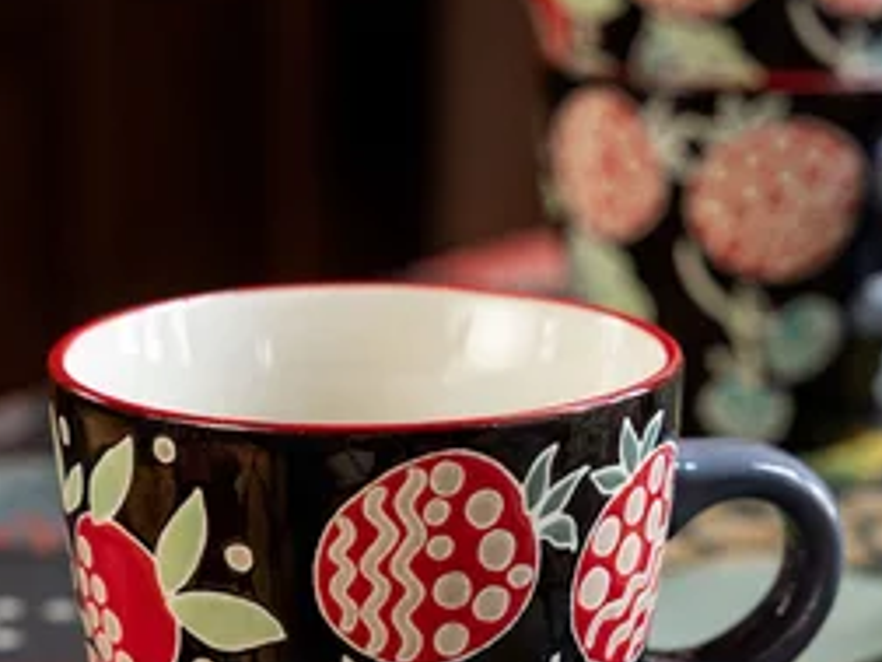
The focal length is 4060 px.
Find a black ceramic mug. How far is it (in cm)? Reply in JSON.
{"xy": [393, 607], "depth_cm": 55.3}
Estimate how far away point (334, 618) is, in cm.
55.4
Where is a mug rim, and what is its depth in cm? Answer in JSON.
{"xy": [362, 425], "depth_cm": 55.6}
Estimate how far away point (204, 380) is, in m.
0.635
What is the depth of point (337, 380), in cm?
64.9
